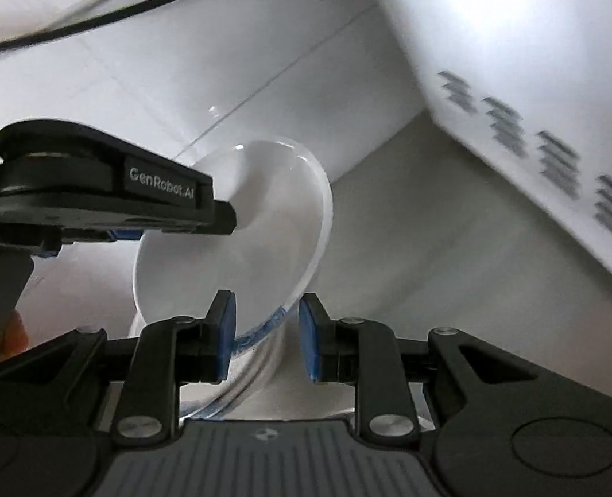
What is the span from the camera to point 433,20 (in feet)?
0.614

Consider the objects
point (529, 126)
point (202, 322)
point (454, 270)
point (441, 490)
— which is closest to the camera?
point (441, 490)

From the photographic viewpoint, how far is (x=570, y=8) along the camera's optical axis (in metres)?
0.101

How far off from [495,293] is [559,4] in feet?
0.543

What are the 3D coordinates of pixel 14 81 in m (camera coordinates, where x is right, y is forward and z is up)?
(-0.175, 0.199, 0.098)

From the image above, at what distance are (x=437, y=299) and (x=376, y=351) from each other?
0.572ft

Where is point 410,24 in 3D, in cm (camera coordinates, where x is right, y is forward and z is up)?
(6.2, 21.3, 12.4)

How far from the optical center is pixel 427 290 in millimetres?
256

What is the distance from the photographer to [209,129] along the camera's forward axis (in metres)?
0.278

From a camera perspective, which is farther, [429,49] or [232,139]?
[232,139]

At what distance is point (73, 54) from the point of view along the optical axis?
0.207 metres

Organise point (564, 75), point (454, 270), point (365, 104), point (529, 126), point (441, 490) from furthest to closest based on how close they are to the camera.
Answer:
point (365, 104) → point (454, 270) → point (529, 126) → point (564, 75) → point (441, 490)

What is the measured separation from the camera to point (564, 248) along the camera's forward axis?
22.1 centimetres

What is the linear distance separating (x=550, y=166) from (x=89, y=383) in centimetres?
20.5

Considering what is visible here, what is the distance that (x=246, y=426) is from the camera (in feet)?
0.200

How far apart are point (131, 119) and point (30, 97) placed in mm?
69

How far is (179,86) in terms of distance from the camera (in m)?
0.250

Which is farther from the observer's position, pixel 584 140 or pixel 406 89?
pixel 406 89

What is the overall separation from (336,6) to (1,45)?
218mm

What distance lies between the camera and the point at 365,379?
7.6 centimetres

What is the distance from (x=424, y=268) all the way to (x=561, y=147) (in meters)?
0.124

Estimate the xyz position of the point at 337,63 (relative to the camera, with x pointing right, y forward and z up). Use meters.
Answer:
(0.024, 0.282, 0.130)

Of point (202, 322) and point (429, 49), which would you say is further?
point (429, 49)
